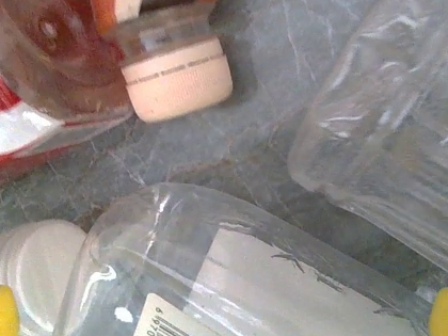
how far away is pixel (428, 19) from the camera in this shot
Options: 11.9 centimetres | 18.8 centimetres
11.9 centimetres
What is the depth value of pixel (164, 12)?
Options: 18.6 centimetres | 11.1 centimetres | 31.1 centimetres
11.1 centimetres
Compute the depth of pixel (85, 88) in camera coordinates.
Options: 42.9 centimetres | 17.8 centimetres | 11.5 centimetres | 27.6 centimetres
11.5 centimetres
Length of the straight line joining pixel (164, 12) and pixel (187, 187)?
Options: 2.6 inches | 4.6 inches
2.6 inches
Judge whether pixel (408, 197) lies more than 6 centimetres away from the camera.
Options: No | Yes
Yes
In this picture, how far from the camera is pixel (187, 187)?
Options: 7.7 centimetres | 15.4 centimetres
15.4 centimetres
